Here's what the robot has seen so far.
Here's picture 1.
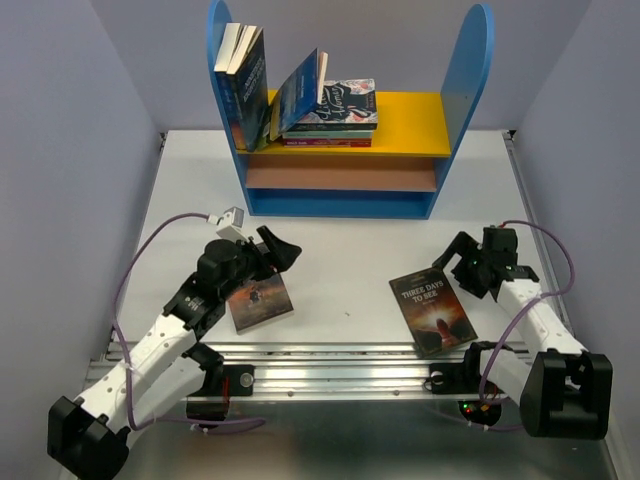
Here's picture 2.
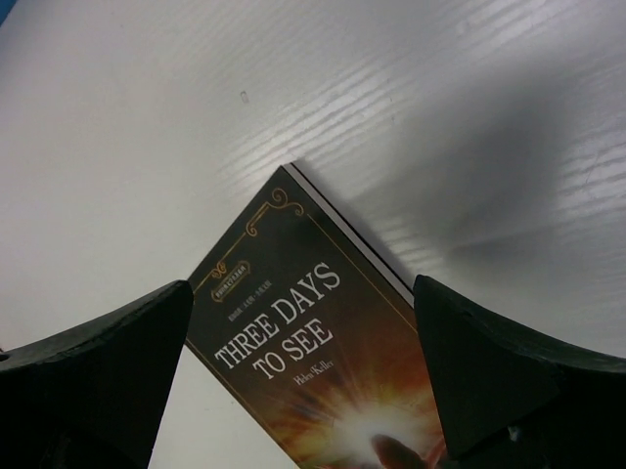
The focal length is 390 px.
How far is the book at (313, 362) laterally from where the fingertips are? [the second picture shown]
0.5 cm right
